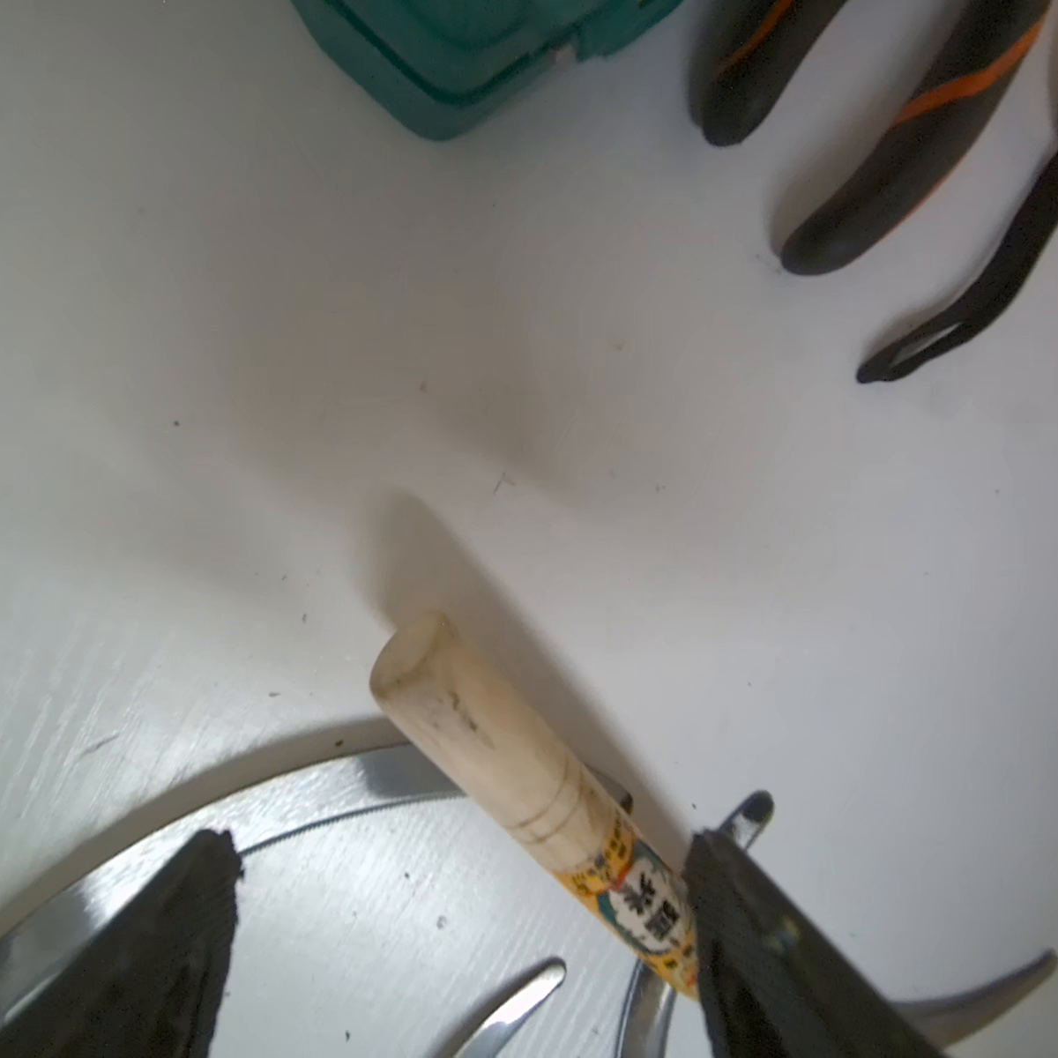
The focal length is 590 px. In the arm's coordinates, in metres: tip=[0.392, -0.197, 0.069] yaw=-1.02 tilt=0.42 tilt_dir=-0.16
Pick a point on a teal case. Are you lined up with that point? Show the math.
Teal case: pixel (438, 56)
Where the gripper would land: (425, 769)
Gap right in the picture ≈ 0.002 m
Gap up in the picture ≈ 0.120 m
Picture right, in the arm's axes = (cos(yaw), sin(yaw)) = (cos(-1.02), sin(-1.02)) = (0.523, -0.852)
Picture up, in the arm's axes = (-sin(yaw), cos(yaw)) = (0.852, 0.523)
Move = gap right × picture right + gap up × picture up = 0.002 × (0.523, -0.852) + 0.120 × (0.852, 0.523) = (0.103, 0.061) m
Goal = tip + move = (0.392, -0.197) + (0.103, 0.061) = (0.495, -0.136) m
Distance to move = √(0.103² + 0.061²) = 0.120 m
Lined up (within 0.02 m)? 0.120 ≥ 0.02, so no
